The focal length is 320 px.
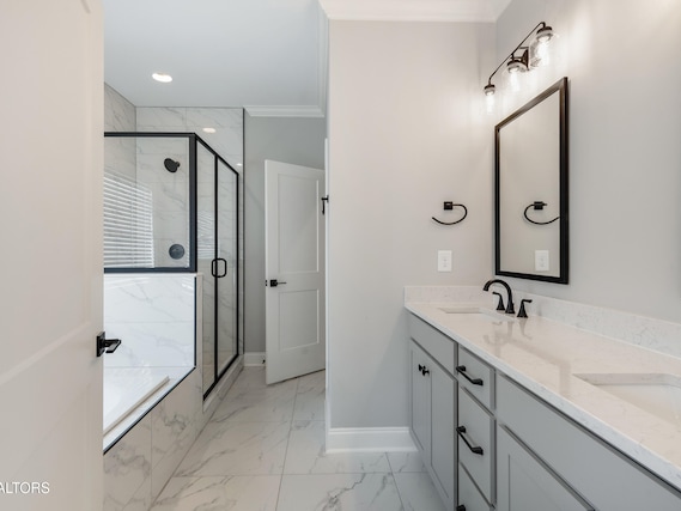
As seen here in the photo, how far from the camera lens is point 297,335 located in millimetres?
3044

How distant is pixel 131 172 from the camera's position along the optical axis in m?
2.41

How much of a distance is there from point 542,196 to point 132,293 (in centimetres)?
254

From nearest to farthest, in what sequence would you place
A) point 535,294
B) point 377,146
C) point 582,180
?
point 582,180, point 535,294, point 377,146

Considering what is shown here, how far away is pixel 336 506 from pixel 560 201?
5.62 feet

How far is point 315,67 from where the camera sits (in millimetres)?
2635

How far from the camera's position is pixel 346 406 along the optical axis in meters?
1.89

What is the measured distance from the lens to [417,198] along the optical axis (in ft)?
6.26

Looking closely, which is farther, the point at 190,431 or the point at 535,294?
the point at 190,431

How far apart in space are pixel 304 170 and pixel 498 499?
275 centimetres

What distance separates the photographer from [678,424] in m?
0.78

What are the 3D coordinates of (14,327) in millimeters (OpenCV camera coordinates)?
(-617, 136, 572)

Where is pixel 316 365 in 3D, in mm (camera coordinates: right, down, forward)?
(-246, 1100, 3172)

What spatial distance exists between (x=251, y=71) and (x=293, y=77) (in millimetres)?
358

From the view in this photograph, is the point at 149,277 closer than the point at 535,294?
No

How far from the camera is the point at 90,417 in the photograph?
875 mm

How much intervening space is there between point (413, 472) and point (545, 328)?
1063 mm

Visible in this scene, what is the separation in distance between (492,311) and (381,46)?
5.41 ft

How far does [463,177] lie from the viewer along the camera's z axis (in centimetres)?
192

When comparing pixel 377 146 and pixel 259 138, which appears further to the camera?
pixel 259 138

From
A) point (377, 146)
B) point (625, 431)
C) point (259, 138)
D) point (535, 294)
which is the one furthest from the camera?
point (259, 138)

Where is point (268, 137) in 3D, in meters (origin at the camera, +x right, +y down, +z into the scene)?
(-0.78, -1.29, 3.41)

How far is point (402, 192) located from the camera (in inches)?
74.8
